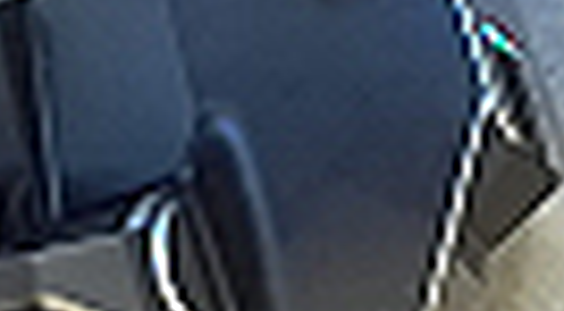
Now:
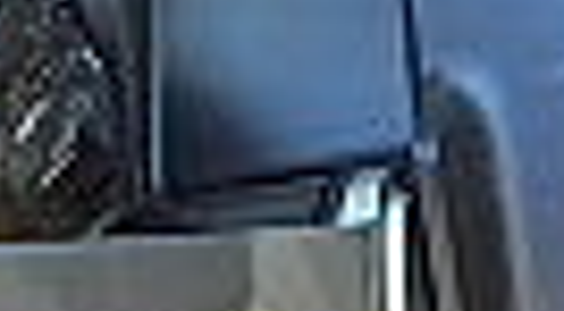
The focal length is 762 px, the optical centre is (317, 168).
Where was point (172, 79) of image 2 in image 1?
[58, 138]
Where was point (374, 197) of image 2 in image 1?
[147, 209]
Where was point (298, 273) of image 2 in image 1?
[78, 266]
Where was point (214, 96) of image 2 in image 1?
[85, 147]
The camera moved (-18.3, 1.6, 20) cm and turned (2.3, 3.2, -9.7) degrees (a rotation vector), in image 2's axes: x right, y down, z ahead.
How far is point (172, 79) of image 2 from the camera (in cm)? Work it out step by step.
In image 1: (58, 138)
Lens distortion: small
Without the rotation = (58, 138) rotated by (-2.3, -3.2, 9.7) degrees = (17, 121)
Parallax in x = 17 - 172 = -155 px
Pixels from centre = 17 - 317 = -300 px
Depth = (focal length * move right - pixels from centre * move ahead) / parallax = (762 * (-18.3) - (-300) * 20) / (-155) = (-13944.6 - (-6000)) / (-155) = -7944.6 / (-155) = 51.3 cm
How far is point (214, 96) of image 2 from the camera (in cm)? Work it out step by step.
In image 1: (85, 147)
Lens distortion: small
Without the rotation = (85, 147) rotated by (-2.3, -3.2, 9.7) degrees = (43, 134)
Parallax in x = 43 - 214 = -171 px
Pixels from centre = 43 - 317 = -274 px
Depth = (focal length * move right - pixels from centre * move ahead) / parallax = (762 * (-18.3) - (-274) * 20) / (-171) = (-13944.6 - (-5480)) / (-171) = -8464.6 / (-171) = 49.5 cm
